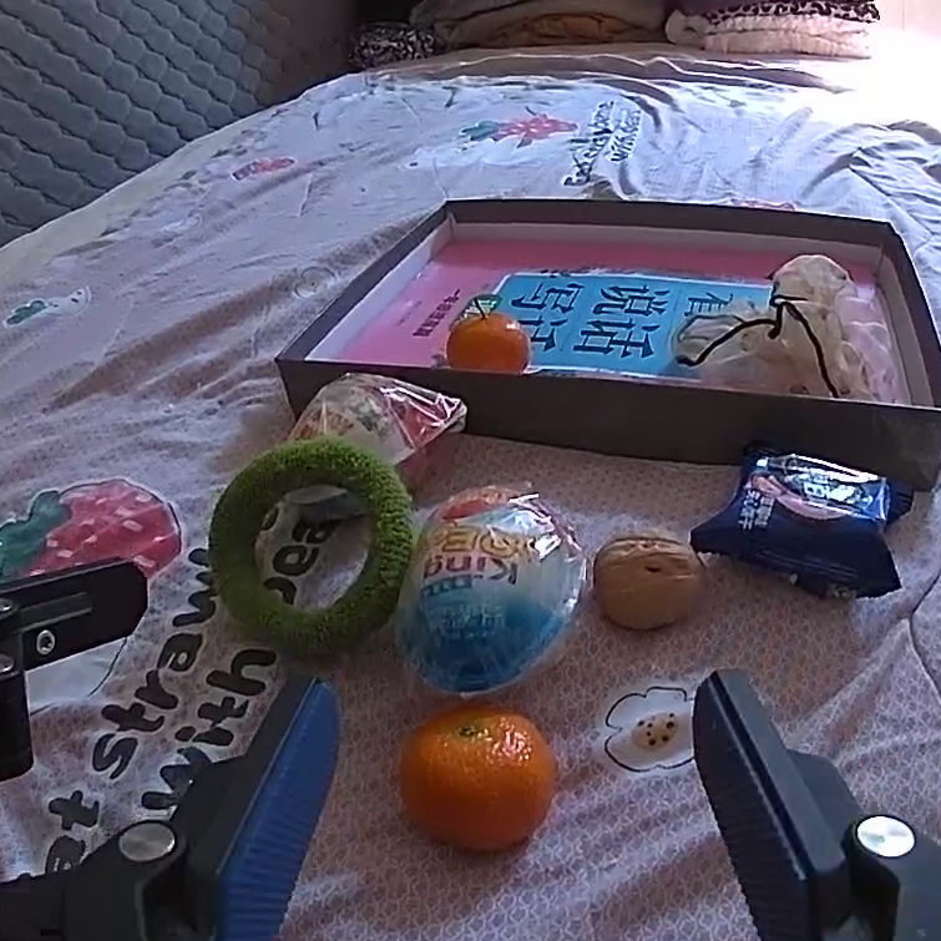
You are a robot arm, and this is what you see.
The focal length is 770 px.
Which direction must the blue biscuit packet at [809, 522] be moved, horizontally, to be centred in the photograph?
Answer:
left
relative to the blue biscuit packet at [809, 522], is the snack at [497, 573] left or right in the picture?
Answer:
left
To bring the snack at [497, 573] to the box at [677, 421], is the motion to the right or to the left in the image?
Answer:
right
